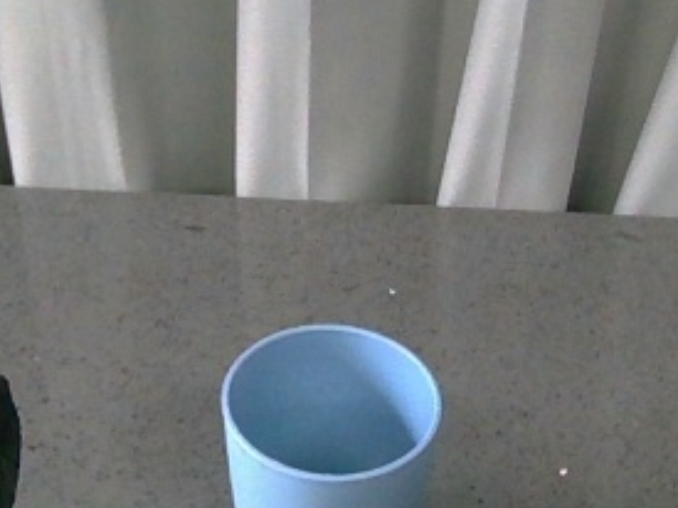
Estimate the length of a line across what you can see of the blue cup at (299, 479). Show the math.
Real size ≈ 6.6 cm
Endpoints: (230, 479), (427, 479)
Size in the image = 427 − 230 = 197 px
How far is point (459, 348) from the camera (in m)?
0.524
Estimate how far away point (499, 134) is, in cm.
61.0
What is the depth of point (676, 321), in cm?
54.9
